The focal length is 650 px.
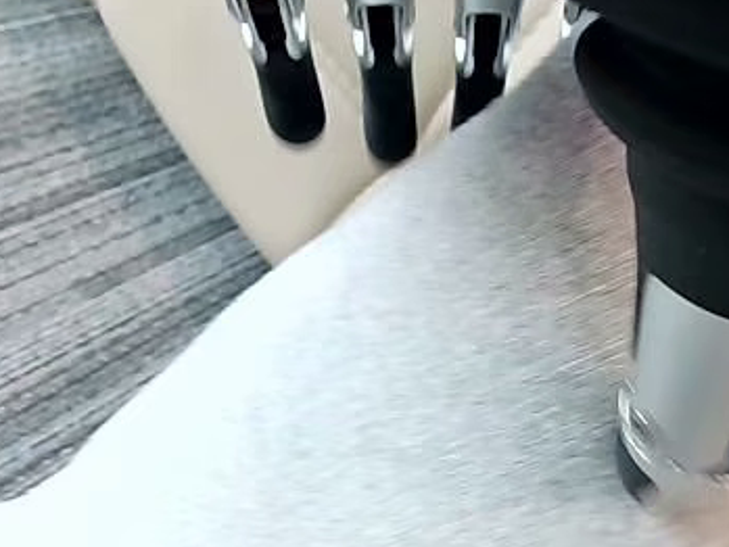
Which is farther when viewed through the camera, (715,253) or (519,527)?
(519,527)

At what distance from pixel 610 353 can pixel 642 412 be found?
0.092 feet

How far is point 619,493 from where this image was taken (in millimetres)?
106

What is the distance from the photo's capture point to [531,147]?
0.117 m

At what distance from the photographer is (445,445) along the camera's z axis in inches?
4.56

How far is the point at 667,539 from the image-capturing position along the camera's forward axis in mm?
104

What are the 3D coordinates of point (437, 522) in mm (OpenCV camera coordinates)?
(13, 42, 114)

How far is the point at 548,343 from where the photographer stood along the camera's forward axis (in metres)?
0.112

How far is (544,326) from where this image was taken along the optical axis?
0.113m

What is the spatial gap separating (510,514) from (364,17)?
0.109m

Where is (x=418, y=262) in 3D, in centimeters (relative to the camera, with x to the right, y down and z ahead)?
(1.1, -0.2, 12.6)

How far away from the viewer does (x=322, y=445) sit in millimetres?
128

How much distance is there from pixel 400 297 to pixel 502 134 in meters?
0.038

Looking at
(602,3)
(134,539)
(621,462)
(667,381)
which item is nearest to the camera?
(602,3)

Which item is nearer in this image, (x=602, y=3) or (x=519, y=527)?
(x=602, y=3)

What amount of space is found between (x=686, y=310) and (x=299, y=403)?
88 millimetres

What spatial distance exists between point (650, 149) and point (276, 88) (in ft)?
0.407

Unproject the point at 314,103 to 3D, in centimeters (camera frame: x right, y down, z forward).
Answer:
(-1.2, -4.4, 16.7)

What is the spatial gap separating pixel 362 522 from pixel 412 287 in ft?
0.142

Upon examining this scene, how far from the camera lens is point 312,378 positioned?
133 millimetres

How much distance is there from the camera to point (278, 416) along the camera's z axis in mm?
134

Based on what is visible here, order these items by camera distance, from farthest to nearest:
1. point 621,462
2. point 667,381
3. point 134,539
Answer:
point 134,539 > point 621,462 > point 667,381
